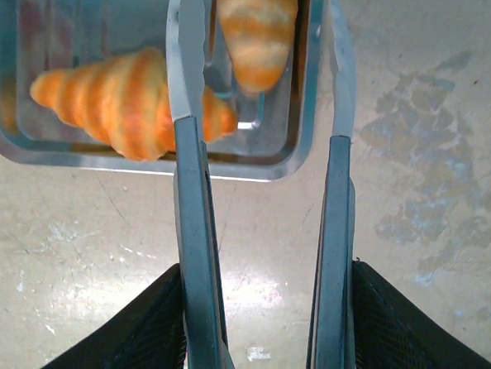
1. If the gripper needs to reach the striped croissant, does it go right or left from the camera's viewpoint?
left
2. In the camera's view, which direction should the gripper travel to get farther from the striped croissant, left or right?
right
